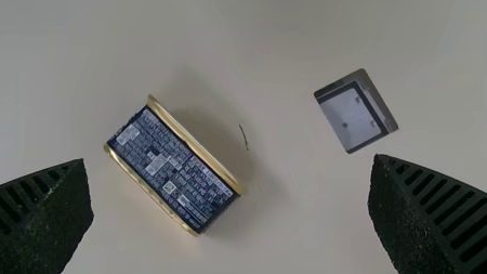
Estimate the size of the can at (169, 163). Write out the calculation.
Actual size ≈ 9.1 cm
Opposite edges: (127, 122), (220, 213)
Size in pixels = √((220 - 127)² + (213 - 122)²) = 130 px
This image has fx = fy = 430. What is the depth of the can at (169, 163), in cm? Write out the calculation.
Distance = focal length · actual size / size in pixels = 430 · 9.1 / 130 = 30.1 cm
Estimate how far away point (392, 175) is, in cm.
11.1
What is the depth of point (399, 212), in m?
0.11
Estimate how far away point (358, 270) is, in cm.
33.9
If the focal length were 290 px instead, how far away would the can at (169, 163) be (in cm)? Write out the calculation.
Distance = focal length · actual size / size in pixels = 290 · 9.1 / 130 = 20.3 cm
